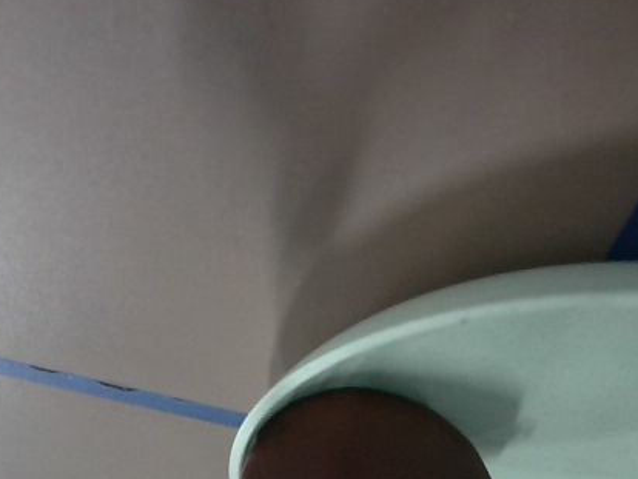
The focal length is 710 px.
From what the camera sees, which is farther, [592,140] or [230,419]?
[230,419]

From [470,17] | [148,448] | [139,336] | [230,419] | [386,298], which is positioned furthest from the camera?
[148,448]

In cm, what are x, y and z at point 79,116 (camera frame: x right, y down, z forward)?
(-4.8, -2.5, 14.7)

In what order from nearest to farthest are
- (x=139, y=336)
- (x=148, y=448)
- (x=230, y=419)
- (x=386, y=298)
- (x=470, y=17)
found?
(x=470, y=17)
(x=386, y=298)
(x=139, y=336)
(x=230, y=419)
(x=148, y=448)

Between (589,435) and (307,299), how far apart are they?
0.083m

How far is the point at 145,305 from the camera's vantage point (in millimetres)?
187

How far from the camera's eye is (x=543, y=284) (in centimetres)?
12.4

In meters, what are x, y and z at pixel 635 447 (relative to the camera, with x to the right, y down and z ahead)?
(0.083, 0.055, 0.181)

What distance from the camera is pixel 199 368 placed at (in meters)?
0.203

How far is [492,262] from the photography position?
0.498 ft

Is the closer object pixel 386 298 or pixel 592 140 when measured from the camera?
pixel 592 140

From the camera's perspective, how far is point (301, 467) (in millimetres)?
165

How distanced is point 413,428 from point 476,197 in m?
0.064

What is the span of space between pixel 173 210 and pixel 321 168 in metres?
0.038

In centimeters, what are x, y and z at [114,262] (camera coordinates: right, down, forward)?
(-5.0, 0.6, 17.7)

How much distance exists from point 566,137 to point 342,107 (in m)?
0.041

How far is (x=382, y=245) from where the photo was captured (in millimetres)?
155

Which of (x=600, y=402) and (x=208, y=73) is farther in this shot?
(x=600, y=402)

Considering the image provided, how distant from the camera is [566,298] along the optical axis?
0.383ft

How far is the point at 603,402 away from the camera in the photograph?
17.1 cm

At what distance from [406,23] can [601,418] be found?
114 millimetres

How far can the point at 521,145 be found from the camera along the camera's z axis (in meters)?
0.130
